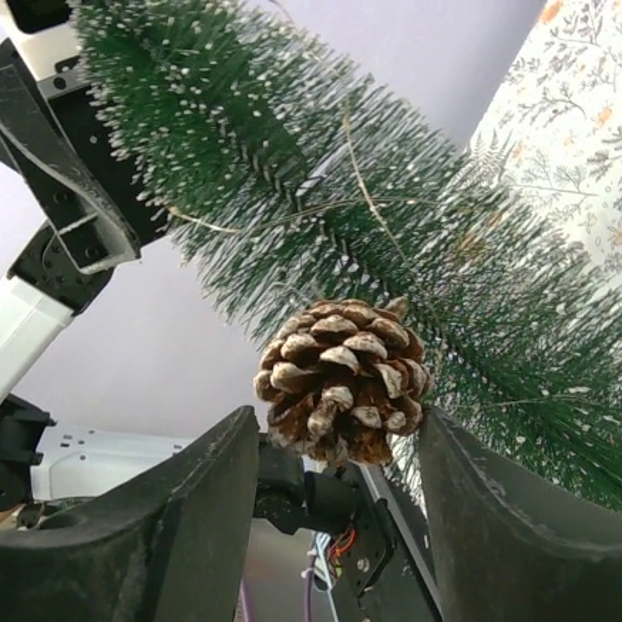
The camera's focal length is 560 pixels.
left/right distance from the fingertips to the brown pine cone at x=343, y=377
right 2 millimetres
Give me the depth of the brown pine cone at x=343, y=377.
around 137 millimetres
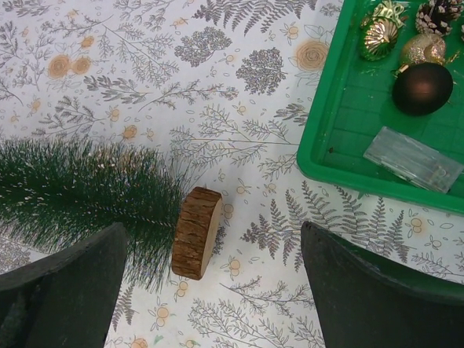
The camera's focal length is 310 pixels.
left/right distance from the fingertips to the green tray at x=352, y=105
right 148 millimetres
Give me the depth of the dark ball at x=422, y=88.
around 274 millimetres
